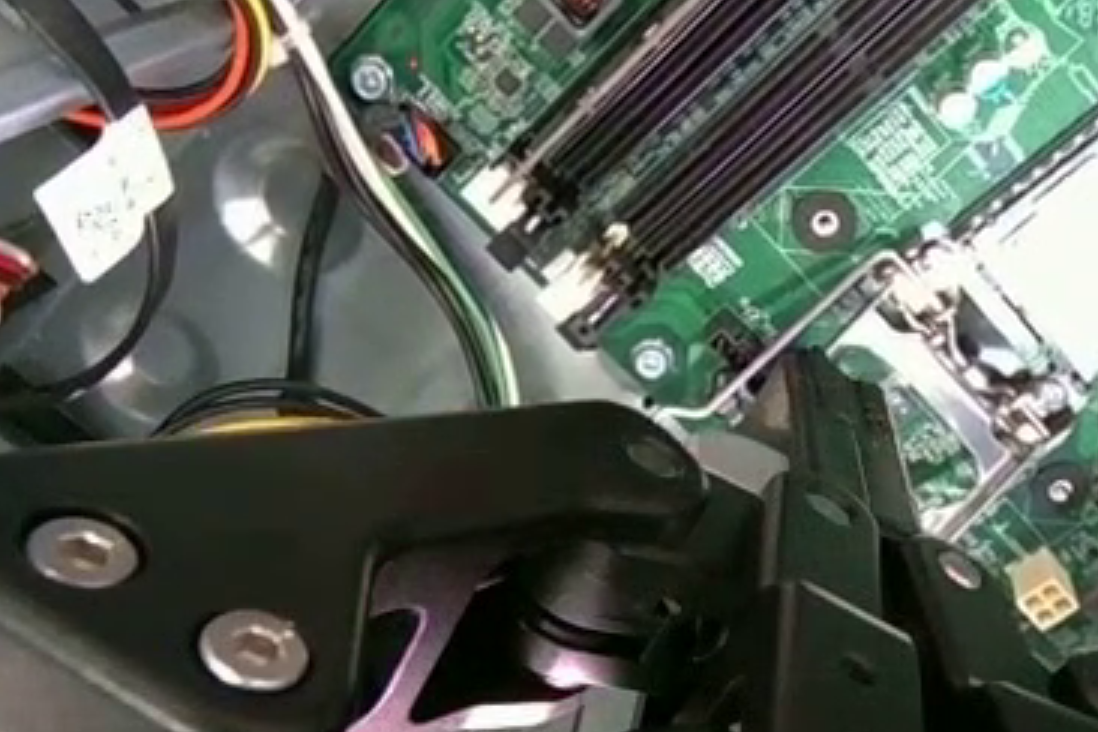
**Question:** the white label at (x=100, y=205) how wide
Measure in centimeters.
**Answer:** 1.1 cm

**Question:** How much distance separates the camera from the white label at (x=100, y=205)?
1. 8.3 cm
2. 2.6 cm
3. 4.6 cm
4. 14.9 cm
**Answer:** 4

